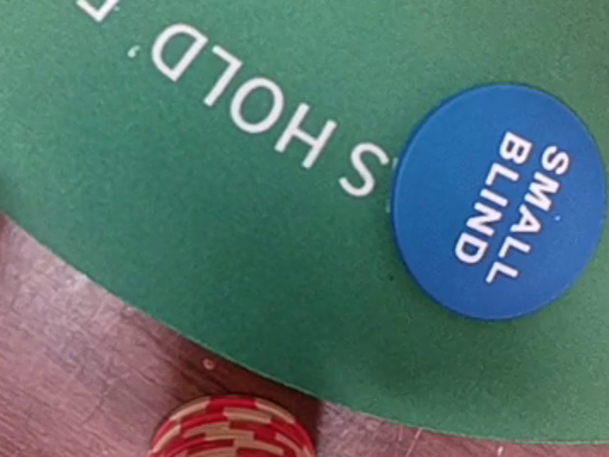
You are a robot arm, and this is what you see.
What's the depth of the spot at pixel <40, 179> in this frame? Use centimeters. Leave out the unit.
10.7

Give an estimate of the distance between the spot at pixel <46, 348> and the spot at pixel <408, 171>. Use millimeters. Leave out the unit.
86

